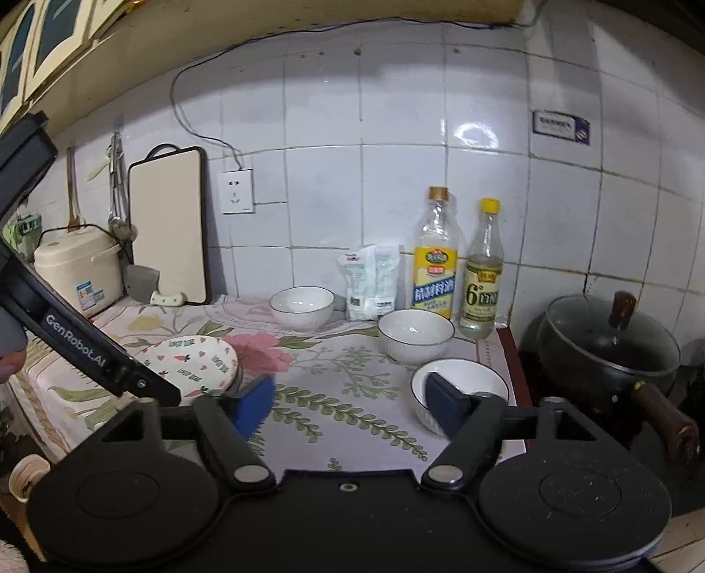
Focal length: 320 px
Input: What depth does the camera see the spot at pixel (x=276, y=57) at? A rough figure will do.
Output: Approximately 500 mm.
Input: So how far away from us is the spot at pixel (x=223, y=373) in this picture? A rough figure will do.
Output: Approximately 442 mm.
Input: The spot at pixel (x=353, y=440) is how far from the camera? A rough figure will do.
Output: Approximately 367 mm.
Input: Which has the larger distance to the camera, the spot at pixel (x=184, y=290) or the spot at pixel (x=267, y=179)?
Output: The spot at pixel (x=184, y=290).
Input: What's the 3D distance the spot at pixel (x=267, y=179) to the spot at pixel (x=223, y=373)? A rough figure will do.
Output: Approximately 396 mm.
Input: What's the z-distance of the spot at pixel (x=301, y=452) from the camera? A rough figure will do.
Output: Approximately 350 mm.
Input: Not the pixel distance, the real one: how far is the spot at pixel (x=301, y=452) from the spot at pixel (x=353, y=440)? A rough figure will do.
Output: Approximately 63 mm.
Input: The spot at pixel (x=265, y=73) — depth? A rough figure will do.
Output: Approximately 520 mm.
